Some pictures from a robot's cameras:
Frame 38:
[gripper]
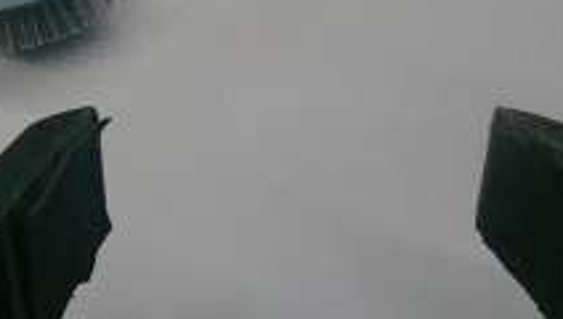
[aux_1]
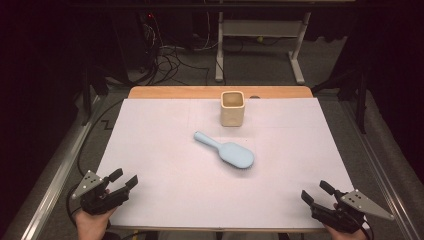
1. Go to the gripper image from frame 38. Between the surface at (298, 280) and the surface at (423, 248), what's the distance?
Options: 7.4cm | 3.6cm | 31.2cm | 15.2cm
3.6cm
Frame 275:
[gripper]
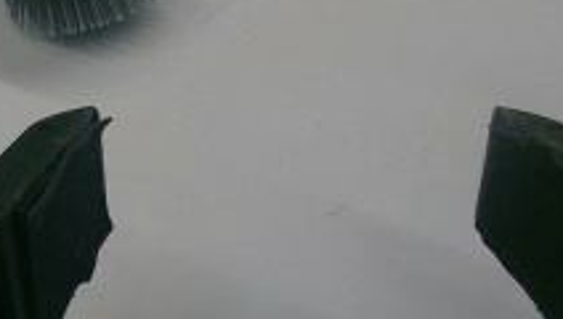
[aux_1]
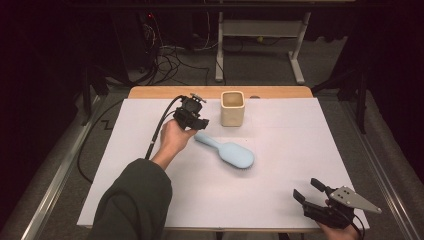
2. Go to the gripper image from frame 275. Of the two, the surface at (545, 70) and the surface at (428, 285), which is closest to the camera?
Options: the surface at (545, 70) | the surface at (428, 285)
the surface at (428, 285)
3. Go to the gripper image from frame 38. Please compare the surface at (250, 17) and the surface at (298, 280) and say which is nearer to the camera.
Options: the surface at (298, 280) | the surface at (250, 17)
the surface at (298, 280)
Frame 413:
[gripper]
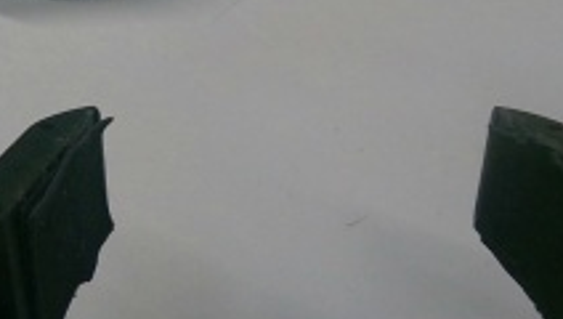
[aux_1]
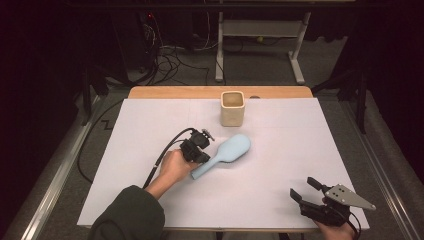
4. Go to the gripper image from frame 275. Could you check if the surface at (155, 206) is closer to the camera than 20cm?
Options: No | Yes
Yes
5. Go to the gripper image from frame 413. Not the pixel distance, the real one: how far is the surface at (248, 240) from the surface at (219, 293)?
1.8cm
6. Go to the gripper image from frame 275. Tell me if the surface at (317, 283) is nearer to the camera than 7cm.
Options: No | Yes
No
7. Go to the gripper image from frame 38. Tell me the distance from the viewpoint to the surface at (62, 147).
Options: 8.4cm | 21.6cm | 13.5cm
8.4cm
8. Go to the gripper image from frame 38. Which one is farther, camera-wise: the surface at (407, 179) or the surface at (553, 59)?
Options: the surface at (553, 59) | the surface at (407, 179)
the surface at (553, 59)
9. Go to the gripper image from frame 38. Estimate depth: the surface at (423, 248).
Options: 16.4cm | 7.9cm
16.4cm
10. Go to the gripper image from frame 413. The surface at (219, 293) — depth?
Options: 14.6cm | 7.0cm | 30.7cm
14.6cm
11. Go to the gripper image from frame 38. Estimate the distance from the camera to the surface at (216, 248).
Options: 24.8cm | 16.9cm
16.9cm
